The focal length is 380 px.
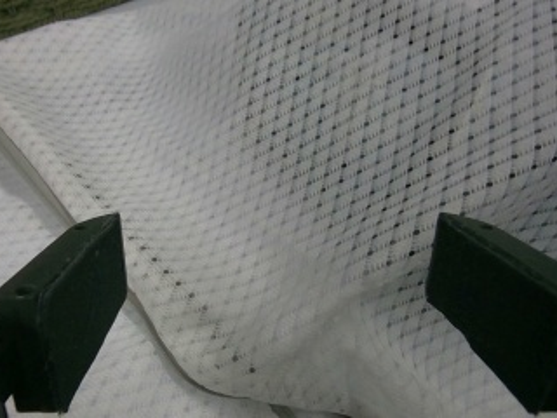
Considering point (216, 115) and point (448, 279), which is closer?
point (448, 279)

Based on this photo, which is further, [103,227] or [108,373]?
[108,373]

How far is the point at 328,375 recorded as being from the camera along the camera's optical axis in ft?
0.495

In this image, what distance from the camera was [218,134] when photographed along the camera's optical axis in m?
0.193

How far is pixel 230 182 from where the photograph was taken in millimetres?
186

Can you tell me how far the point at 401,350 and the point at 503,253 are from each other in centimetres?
9.0

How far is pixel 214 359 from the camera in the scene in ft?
0.479

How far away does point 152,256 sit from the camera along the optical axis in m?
0.165

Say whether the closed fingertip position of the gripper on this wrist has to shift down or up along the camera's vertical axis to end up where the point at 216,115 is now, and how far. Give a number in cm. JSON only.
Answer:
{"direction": "up", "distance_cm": 5.5}

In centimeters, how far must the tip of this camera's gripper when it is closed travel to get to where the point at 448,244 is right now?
4.6

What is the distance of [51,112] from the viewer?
0.183 meters

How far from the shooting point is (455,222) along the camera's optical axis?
0.297 feet

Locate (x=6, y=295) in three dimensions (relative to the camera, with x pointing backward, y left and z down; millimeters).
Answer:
(-58, 45, 14)

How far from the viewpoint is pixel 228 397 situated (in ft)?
0.470

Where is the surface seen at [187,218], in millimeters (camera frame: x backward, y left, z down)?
(-180, 44, 5)

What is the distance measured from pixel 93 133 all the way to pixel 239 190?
8.6cm

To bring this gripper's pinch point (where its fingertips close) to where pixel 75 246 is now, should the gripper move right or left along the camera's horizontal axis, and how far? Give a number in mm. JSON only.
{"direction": "left", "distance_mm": 41}

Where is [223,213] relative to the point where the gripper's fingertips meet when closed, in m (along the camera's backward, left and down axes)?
(-0.068, 0.025, -0.004)

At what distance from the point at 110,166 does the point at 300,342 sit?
12.6 centimetres

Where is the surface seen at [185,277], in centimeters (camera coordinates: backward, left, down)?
(-16.3, 4.1, 3.0)

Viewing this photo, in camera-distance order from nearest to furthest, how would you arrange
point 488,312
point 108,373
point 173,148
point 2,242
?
1. point 488,312
2. point 108,373
3. point 2,242
4. point 173,148

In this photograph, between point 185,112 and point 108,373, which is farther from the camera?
point 185,112

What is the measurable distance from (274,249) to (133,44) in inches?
5.80

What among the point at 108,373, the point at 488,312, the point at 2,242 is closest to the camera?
the point at 488,312

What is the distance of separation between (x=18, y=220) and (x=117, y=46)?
112 millimetres

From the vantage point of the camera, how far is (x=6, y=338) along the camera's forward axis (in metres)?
0.059

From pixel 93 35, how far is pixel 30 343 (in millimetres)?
198
